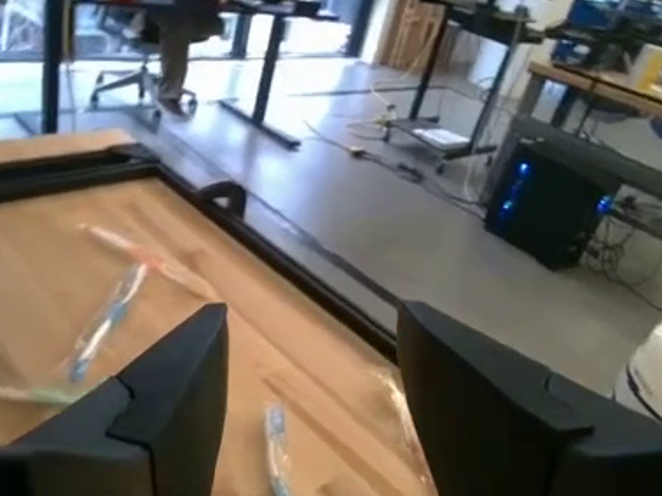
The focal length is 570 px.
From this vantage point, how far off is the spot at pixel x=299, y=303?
Approximately 0.66 meters.
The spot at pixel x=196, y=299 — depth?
Approximately 0.62 meters.
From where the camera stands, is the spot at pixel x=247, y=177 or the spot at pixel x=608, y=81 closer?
The spot at pixel x=608, y=81.
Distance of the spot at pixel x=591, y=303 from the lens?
Approximately 2.77 meters.
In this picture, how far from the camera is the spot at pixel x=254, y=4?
Approximately 2.80 meters.
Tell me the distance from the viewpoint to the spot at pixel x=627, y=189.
Approximately 2.94 meters.
